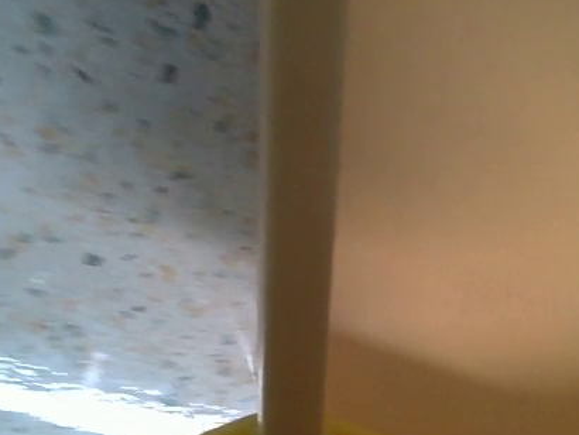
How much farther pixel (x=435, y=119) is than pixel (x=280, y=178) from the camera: 0.063 meters.
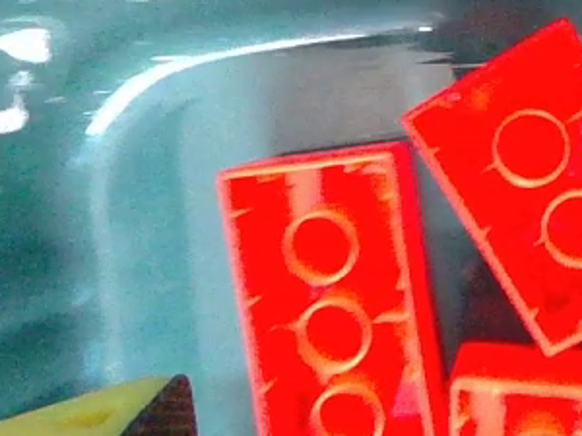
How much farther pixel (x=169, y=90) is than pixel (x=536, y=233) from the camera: 0.039 meters.
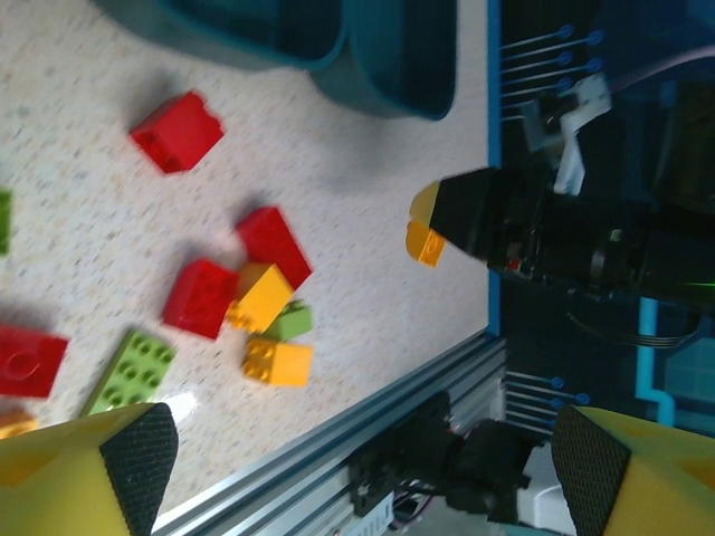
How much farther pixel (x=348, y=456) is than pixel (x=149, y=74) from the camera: 0.173 meters.
